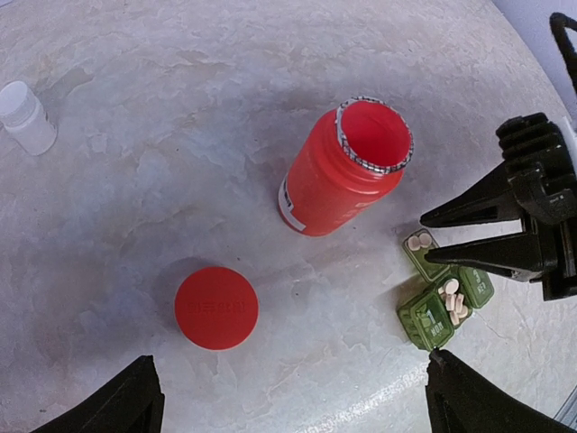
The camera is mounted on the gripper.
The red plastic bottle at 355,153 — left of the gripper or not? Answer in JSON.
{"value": false}
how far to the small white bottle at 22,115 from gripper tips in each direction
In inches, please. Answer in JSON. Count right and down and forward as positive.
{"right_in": -7.1, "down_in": -3.2, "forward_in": 4.2}
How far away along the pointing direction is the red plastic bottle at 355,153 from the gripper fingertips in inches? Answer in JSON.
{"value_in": 2.8}
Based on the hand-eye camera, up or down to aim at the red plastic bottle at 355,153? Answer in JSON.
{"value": "up"}
